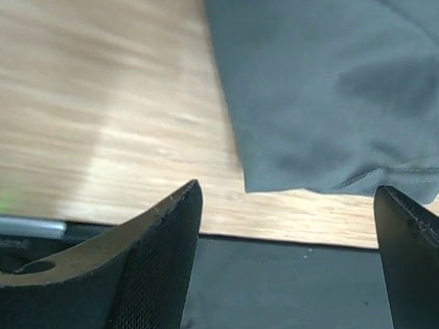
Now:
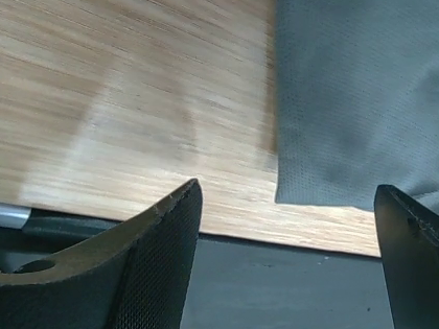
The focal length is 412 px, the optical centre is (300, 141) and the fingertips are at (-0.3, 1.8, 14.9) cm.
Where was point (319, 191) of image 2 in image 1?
[276, 178]
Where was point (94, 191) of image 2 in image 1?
[110, 202]
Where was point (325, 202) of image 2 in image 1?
[283, 187]
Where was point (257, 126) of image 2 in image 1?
[221, 135]
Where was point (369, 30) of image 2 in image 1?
[284, 52]
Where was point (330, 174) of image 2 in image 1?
[282, 163]
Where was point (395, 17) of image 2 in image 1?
[300, 40]
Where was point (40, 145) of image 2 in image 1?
[68, 167]
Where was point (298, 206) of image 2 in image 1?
[266, 196]
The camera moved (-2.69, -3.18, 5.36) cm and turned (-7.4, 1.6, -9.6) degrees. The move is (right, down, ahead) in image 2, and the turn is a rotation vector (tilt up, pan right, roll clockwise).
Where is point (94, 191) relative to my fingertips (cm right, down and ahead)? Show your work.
In image 1: (110, 202)
Lens distortion: small
With the camera's turn undone = (110, 202) rotated by (7.4, -1.6, 9.6) degrees = (94, 115)
Shift in y = 115 - 191 = -76 px
Pixels from centre = 115 - 141 = -26 px
Depth = (focal length * move down - pixels from centre * move ahead) / shift = (412 * (-3.18) - (-26) * 5.36) / (-76) = (-1310.16 - (-139.36)) / (-76) = -1170.8 / (-76) = 15.4 cm
Right of the camera = (x - centre x) * depth / focal length = (94 - 300) * 15.4 / 412 = -7.7 cm
Down from the camera = (y - centre y) * depth / focal length = (191 - 141) * 15.4 / 412 = 1.9 cm
Offset = (right, down, depth) - fingertips = (-7.7, 1.9, 15.4) - (-0.3, 1.8, 14.9) = (-7.4, 0.1, 0.5) cm
Would closing now pinch that exact spot? no
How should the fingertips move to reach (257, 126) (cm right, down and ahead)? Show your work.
In image 1: (221, 135)
Lens distortion: small
With the camera's turn undone = (221, 135) rotated by (7.4, -1.6, 9.6) degrees = (215, 67)
Shift in y = 67 - 126 = -59 px
Pixels from centre = 67 - 141 = -74 px
Depth = (focal length * move down - pixels from centre * move ahead) / shift = (412 * (-3.18) - (-74) * 5.36) / (-59) = (-1310.16 - (-396.64)) / (-59) = -913.52 / (-59) = 15.5 cm
Right of the camera = (x - centre x) * depth / focal length = (257 - 300) * 15.5 / 412 = -1.6 cm
Down from the camera = (y - centre y) * depth / focal length = (126 - 141) * 15.5 / 412 = -0.6 cm
Offset = (right, down, depth) - fingertips = (-1.6, -0.6, 15.5) - (-0.3, 1.8, 14.9) = (-1.3, -2.4, 0.6) cm
Would closing now pinch that exact spot? no
